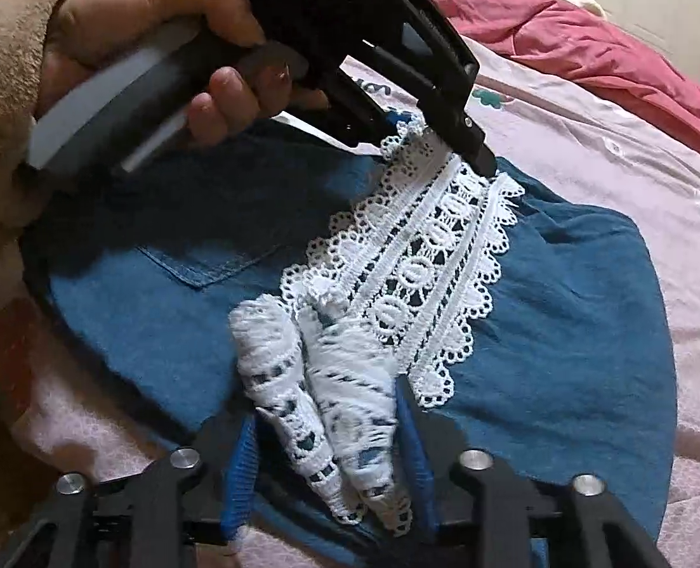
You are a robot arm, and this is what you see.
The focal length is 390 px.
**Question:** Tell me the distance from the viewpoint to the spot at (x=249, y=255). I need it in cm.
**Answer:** about 16.1 centimetres

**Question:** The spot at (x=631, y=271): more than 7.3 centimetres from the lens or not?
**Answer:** yep

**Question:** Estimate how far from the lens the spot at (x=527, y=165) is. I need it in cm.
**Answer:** about 28.3 centimetres

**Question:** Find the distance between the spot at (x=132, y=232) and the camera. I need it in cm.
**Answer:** about 15.6 centimetres

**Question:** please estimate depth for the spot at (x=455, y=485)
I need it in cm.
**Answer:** about 7.2 centimetres

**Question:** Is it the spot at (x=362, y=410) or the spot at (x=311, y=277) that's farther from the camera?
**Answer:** the spot at (x=311, y=277)

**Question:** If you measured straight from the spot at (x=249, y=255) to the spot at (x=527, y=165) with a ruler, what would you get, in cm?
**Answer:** about 23.9 centimetres

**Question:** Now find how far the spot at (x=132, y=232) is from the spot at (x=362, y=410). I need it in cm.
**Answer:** about 13.0 centimetres

